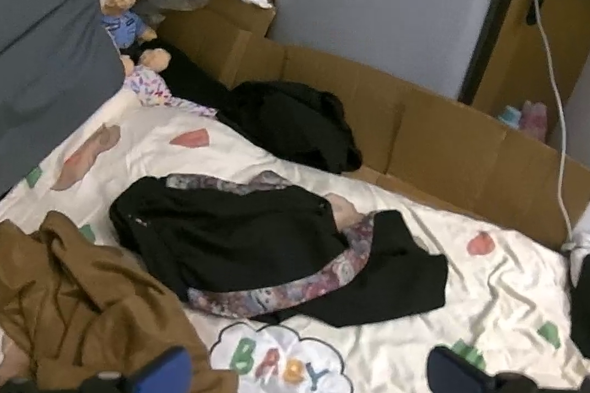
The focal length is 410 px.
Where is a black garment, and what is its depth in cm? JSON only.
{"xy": [298, 121], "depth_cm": 76.5}
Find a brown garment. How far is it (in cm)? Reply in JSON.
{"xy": [74, 305], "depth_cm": 41.3}
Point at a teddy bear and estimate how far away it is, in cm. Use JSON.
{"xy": [133, 37], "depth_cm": 76.7}
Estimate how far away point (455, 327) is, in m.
0.567
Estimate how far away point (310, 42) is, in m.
0.809
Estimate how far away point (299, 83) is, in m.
0.802
